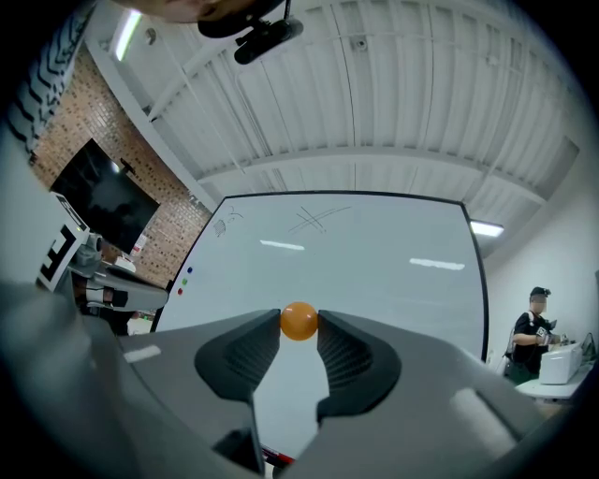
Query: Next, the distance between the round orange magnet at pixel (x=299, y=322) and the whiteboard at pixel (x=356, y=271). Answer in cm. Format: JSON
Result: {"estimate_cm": 31.1}
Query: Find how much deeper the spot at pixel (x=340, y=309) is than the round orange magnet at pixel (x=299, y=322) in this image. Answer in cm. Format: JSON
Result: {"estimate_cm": 22.9}
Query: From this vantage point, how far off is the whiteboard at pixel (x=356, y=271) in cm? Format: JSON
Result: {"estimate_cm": 36.8}
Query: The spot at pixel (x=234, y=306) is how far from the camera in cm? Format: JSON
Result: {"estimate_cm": 40.7}
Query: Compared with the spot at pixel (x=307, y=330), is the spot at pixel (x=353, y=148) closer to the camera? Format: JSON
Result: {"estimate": false}
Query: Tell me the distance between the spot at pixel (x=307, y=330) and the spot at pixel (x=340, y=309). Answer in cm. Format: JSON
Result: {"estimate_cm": 27.1}
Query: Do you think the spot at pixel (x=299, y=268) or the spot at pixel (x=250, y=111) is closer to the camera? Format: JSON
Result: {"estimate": "spot at pixel (x=299, y=268)"}
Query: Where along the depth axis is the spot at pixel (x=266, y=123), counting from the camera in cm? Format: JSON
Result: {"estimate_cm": 139.4}
